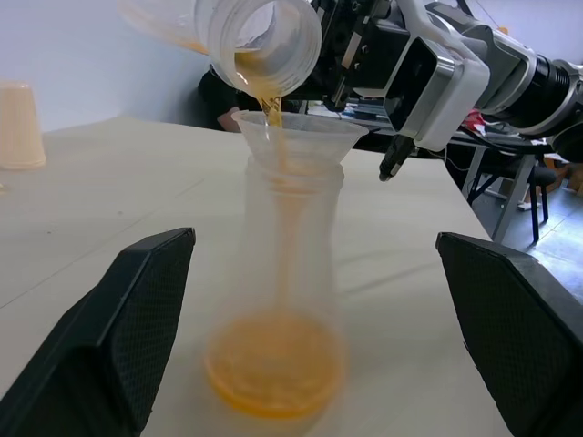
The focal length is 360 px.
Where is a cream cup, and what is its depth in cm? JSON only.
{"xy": [20, 123], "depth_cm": 47.5}
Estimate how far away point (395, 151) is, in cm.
21.6
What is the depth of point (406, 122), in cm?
18.3
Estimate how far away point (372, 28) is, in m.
0.185
